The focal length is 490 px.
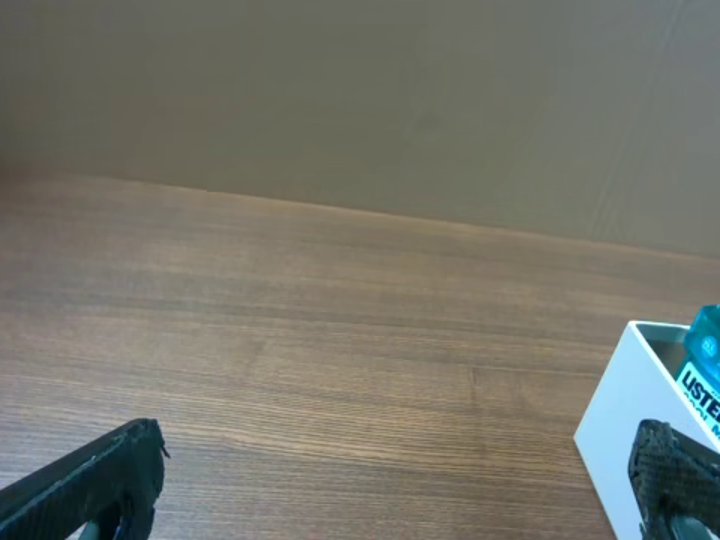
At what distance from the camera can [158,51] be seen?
0.54 m

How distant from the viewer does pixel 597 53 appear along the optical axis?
0.50 metres

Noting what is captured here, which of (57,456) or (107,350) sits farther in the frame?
(107,350)

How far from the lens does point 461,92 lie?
0.53 metres

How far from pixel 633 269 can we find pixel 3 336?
614 millimetres

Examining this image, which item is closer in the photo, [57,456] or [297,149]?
[57,456]

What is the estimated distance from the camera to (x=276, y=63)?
1.765 feet

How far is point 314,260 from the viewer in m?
0.50

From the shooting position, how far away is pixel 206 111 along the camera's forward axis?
571 mm

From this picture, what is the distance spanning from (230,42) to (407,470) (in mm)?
466

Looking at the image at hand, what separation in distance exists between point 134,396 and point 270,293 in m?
0.15

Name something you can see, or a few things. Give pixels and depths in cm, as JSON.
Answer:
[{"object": "plain brown wall", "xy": [371, 90], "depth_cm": 54.3}, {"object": "box wall", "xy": [615, 416], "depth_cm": 27.1}]

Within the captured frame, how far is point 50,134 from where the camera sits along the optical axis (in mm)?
602

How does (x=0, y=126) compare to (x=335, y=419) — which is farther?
(x=0, y=126)

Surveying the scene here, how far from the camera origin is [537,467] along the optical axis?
300 millimetres

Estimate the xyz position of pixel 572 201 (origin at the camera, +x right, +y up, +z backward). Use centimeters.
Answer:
(26.6, 8.5, -58.9)

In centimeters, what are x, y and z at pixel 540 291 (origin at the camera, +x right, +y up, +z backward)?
(18.8, -2.3, -49.1)

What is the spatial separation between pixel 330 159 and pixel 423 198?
12.3 cm
